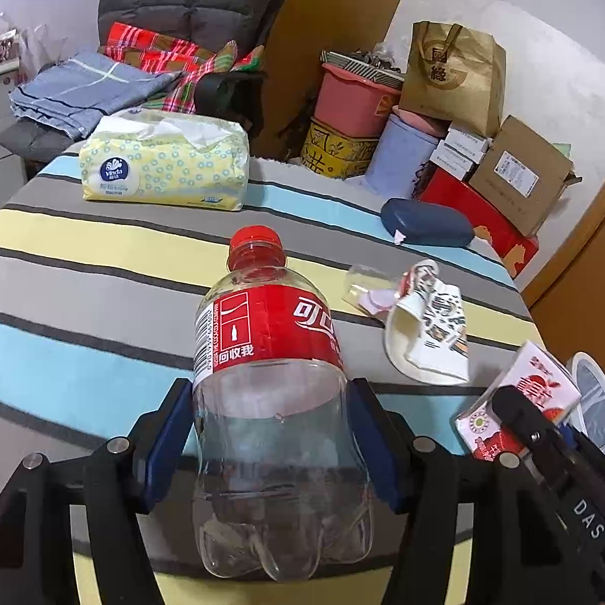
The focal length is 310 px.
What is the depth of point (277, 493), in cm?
7.9
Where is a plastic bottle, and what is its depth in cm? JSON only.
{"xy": [271, 403], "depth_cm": 9.2}
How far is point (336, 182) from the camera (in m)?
0.32
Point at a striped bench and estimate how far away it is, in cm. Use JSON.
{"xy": [40, 313], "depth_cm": 13.9}
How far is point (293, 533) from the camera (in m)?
0.07
